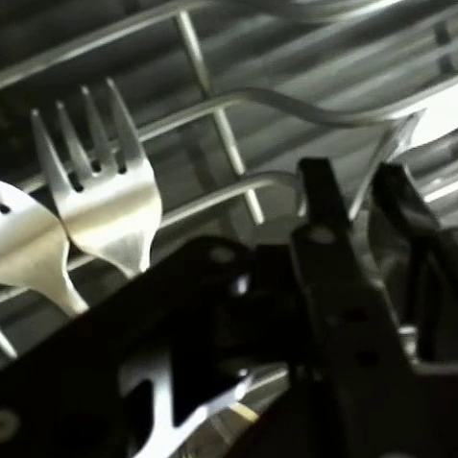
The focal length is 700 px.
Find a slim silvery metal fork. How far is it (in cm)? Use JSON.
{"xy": [110, 207], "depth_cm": 19.0}
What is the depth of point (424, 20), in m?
0.21
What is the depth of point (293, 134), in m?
0.21
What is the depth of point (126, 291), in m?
0.11
